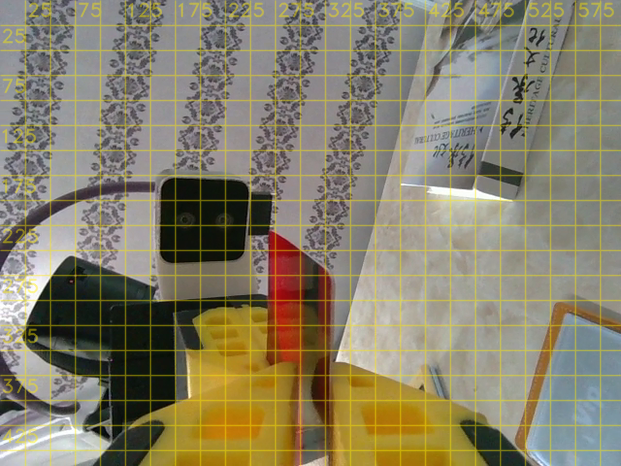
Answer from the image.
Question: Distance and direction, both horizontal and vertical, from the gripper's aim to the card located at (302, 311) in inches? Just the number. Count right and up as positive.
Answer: -0.1, +0.8

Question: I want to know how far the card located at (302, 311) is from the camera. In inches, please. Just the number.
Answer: 3.3

